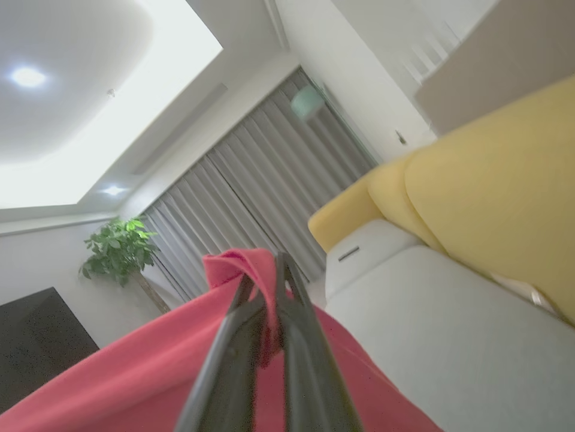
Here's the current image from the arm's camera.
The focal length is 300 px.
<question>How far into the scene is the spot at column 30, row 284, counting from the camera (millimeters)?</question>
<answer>~2308mm</answer>
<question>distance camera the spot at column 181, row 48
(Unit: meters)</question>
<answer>~2.450m</answer>
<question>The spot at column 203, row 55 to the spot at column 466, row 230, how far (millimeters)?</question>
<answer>~2662mm</answer>
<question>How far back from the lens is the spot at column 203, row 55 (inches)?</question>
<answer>~105.9in</answer>
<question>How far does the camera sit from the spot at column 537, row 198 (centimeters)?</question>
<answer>~46.4cm</answer>
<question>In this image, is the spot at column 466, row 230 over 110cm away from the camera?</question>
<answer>No</answer>
